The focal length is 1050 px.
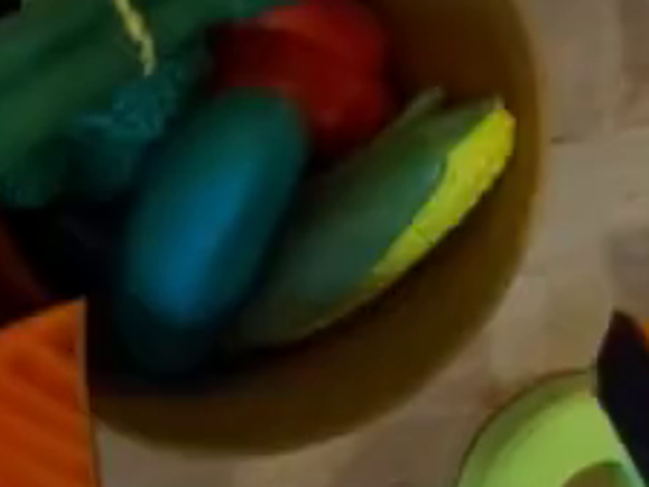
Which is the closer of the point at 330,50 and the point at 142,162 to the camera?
the point at 142,162

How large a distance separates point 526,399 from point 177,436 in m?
0.168

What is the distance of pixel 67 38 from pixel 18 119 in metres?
0.017

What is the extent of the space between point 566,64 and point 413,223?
137 mm

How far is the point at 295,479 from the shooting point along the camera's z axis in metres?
0.354

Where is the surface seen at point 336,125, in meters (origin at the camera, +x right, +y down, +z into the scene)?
(0.002, -0.029, 0.266)

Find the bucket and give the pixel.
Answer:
(468,234)

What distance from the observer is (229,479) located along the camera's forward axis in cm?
34.5

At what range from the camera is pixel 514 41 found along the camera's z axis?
9.68 inches

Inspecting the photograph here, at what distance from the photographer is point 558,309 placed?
380 millimetres

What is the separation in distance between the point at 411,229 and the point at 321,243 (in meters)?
0.020

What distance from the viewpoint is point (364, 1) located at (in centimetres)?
27.9

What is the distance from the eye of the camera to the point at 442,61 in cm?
27.0

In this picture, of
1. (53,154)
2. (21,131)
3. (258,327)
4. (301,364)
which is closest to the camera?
(21,131)

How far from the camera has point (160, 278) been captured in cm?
23.5

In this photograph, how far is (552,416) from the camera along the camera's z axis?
0.363 metres

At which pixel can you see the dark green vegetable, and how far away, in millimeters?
(206, 220), 233 millimeters

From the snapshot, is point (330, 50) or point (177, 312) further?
point (330, 50)

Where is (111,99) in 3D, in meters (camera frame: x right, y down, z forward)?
(-0.044, -0.030, 0.215)
